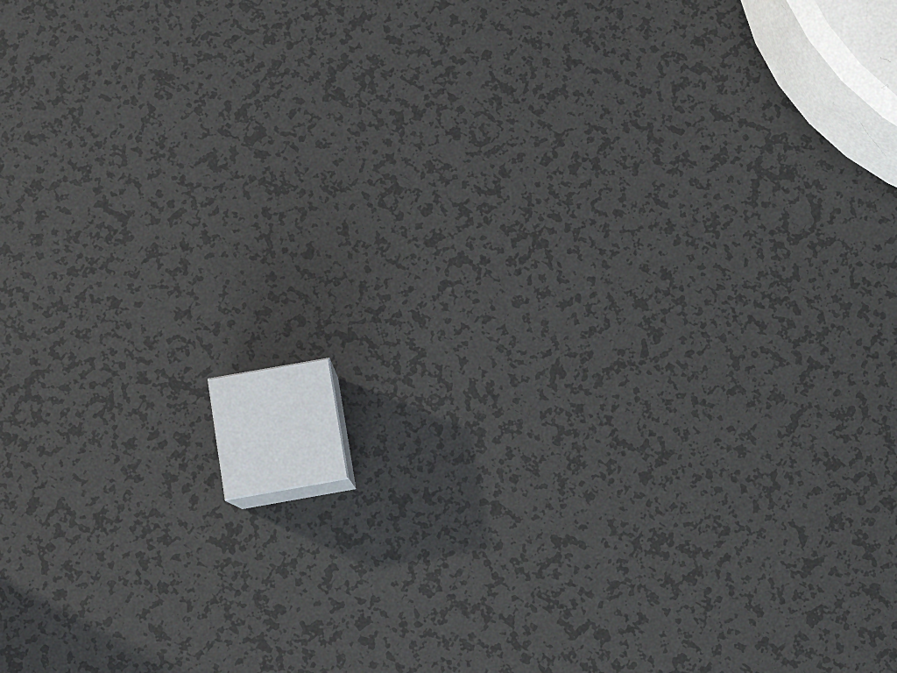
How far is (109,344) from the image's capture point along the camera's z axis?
1.044ft

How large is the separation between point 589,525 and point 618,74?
0.114 metres

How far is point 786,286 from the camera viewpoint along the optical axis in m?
0.323

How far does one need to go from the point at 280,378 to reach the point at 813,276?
0.437 feet

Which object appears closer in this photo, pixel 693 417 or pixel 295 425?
pixel 295 425

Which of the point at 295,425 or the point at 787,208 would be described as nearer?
the point at 295,425

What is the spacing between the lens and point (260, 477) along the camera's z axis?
28.5 centimetres

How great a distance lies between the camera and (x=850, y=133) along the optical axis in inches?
12.43

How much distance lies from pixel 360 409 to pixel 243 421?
37 mm

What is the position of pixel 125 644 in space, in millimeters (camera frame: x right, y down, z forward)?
(-75, 71, 305)

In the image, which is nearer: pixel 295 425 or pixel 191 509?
pixel 295 425

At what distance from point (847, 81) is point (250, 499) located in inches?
6.49

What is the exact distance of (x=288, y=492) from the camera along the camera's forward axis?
29.1 centimetres

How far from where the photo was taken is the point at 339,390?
1.026 feet

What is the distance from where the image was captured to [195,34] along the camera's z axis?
0.334 meters

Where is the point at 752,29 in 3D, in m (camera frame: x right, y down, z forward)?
(0.076, -0.077, 0.331)

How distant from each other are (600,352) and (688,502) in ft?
0.136

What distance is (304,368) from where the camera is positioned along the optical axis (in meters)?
0.290

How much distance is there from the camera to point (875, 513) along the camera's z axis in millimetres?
312

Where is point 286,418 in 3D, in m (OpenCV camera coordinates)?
(-0.036, 0.018, 0.288)

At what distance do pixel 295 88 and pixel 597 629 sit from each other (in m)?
0.152
